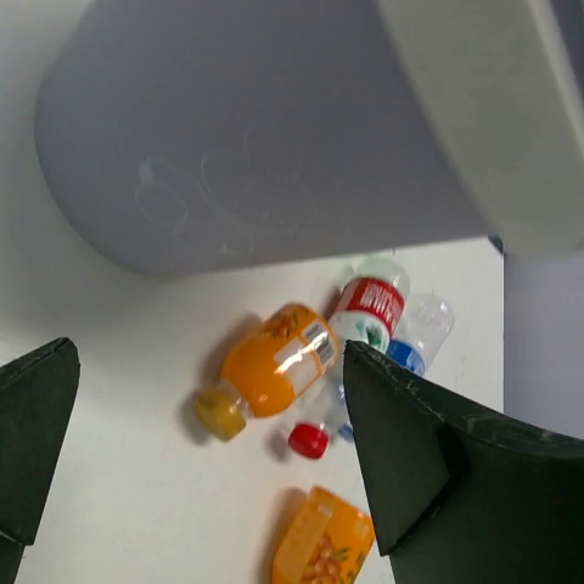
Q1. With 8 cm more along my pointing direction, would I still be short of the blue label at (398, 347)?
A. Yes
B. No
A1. A

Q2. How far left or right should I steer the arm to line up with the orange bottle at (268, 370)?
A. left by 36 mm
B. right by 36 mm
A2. B

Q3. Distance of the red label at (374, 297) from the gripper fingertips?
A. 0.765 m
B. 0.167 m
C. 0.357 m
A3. C

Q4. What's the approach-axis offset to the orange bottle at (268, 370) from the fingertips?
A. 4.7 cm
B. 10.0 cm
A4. B

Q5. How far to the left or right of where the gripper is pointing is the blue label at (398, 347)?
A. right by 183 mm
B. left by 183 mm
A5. A

